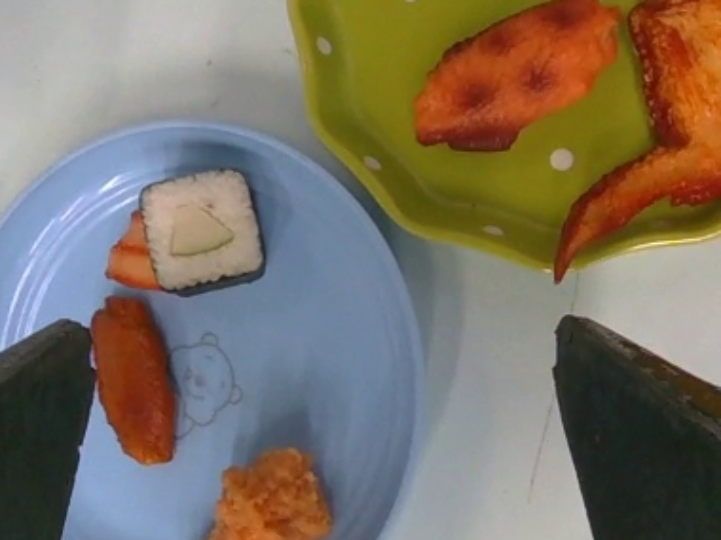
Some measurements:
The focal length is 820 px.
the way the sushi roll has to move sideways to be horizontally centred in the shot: right.
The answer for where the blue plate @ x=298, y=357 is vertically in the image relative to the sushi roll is down.
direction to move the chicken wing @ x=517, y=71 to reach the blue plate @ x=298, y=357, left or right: left
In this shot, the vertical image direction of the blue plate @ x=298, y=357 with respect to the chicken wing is down.
